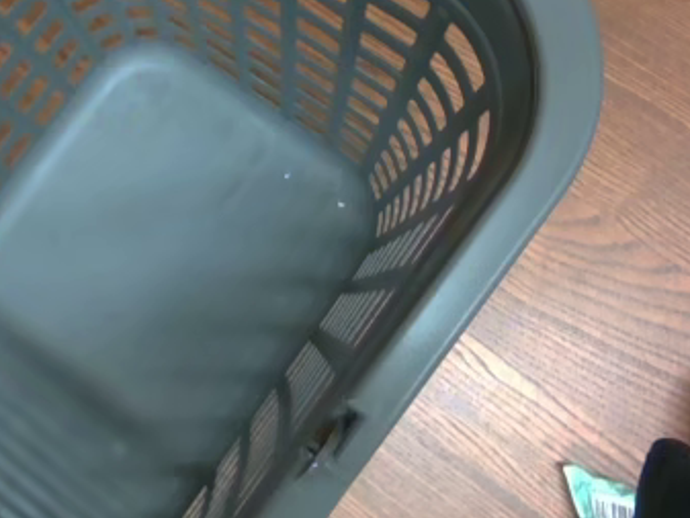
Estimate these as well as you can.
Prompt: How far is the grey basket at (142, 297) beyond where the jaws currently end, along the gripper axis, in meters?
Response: 0.323 m.

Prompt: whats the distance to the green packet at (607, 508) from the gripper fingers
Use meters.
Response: 0.046 m.

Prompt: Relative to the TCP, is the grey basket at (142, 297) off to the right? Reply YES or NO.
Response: NO.

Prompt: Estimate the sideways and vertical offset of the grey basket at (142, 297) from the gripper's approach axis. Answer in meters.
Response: 0.092 m to the left, then 0.164 m down.

